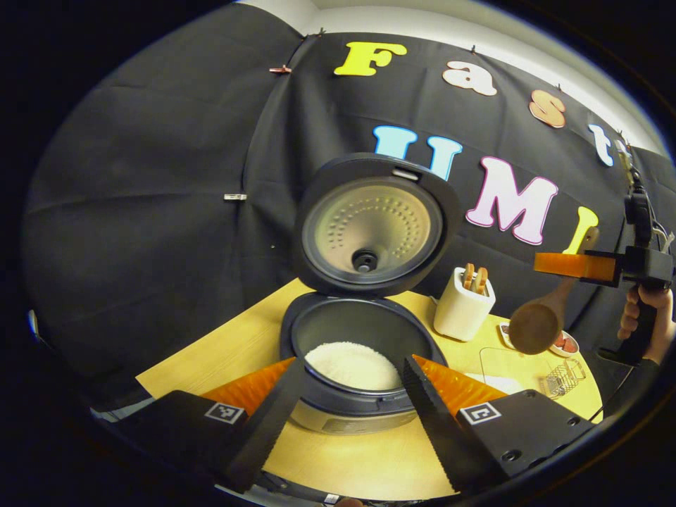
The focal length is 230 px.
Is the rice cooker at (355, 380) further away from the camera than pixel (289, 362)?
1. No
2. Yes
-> 2.
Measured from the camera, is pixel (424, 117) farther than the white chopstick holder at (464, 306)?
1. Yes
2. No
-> 1.
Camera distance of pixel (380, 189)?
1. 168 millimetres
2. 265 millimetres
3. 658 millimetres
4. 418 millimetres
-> 2.
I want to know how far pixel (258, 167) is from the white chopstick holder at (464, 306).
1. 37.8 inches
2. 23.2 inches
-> 1.
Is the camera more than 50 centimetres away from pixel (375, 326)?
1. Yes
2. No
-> 2.
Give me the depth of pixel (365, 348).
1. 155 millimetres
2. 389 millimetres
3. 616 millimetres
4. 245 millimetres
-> 2.
